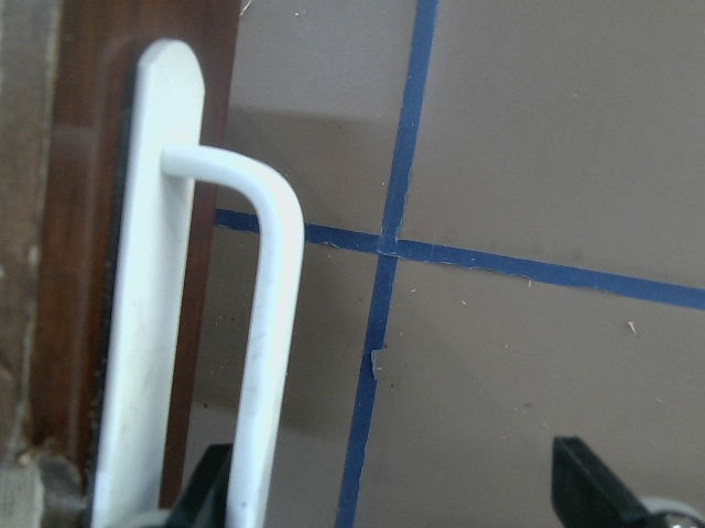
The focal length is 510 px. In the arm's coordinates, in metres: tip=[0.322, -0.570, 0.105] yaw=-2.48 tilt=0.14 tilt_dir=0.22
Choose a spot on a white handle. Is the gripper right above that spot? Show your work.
White handle: at (165, 149)
Going straight down, the gripper lands at: (405, 368)
Offset right in the image ≈ -0.046 m
Offset up in the image ≈ 0.088 m
Image right, in the arm's axes = (cos(yaw), sin(yaw)) = (cos(-2.48), sin(-2.48)) = (-0.789, -0.614)
Image up, in the arm's axes = (-sin(yaw), cos(yaw)) = (0.614, -0.789)
Move = offset right × image right + offset up × image up = -0.046 × (-0.789, -0.614) + 0.088 × (0.614, -0.789) = (0.090, -0.041) m
New position = tip + move = (0.322, -0.570) + (0.090, -0.041) = (0.412, -0.611) m
Distance to move = √(0.090² + (-0.041)²) = 0.099 m
Lined up (within 0.02 m)? 0.099 ≥ 0.02, so no
